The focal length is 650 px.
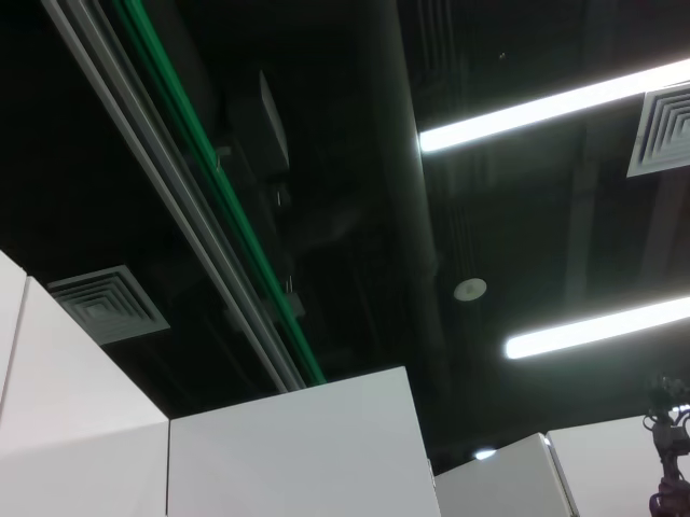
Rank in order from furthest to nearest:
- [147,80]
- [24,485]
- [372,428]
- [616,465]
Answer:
1. [147,80]
2. [616,465]
3. [372,428]
4. [24,485]

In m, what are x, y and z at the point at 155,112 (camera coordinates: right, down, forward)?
(-0.610, -0.501, 2.216)

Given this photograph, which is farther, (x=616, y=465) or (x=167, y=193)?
(x=167, y=193)

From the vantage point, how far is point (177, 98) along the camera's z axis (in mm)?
2206

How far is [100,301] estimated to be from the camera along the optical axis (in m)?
2.916

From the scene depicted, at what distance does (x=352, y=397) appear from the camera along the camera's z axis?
1.035 meters

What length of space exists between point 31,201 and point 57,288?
0.479 meters

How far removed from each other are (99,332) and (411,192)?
158.2 cm

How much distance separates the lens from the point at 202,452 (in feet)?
3.320

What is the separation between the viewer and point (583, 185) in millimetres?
3191

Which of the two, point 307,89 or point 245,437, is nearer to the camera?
point 245,437

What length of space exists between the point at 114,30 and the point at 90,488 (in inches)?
64.33

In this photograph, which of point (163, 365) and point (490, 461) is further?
point (163, 365)

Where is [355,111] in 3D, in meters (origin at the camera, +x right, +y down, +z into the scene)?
(0.069, -0.602, 2.631)

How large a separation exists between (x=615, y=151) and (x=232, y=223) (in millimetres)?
1778

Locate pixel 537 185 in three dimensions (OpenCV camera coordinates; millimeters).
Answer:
(955, -363, 3159)

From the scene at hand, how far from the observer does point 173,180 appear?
2.359m

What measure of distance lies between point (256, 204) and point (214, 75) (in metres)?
0.567

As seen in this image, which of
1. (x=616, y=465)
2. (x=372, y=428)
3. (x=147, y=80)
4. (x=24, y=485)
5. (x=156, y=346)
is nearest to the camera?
(x=24, y=485)

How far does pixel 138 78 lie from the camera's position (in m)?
2.122

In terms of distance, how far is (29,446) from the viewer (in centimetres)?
69.4

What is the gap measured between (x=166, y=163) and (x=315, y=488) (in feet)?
5.319

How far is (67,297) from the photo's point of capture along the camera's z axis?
287.6cm
